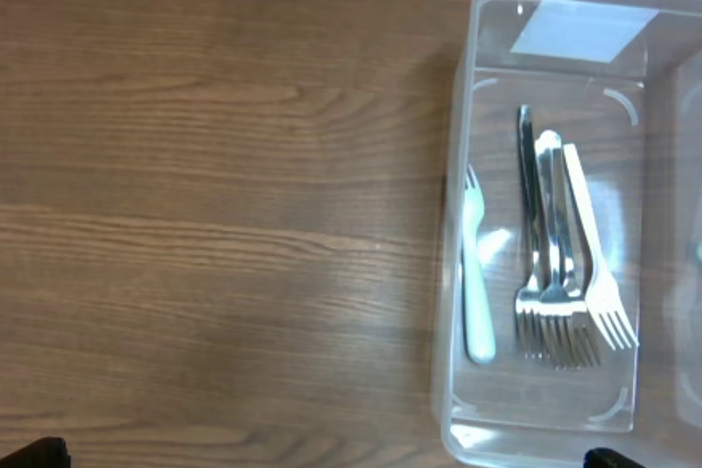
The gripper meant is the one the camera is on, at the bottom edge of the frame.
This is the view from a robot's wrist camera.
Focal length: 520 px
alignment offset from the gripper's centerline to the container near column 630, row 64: 242 mm to the right, 46 mm up
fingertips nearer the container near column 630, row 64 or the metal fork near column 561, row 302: the metal fork
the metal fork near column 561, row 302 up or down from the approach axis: down
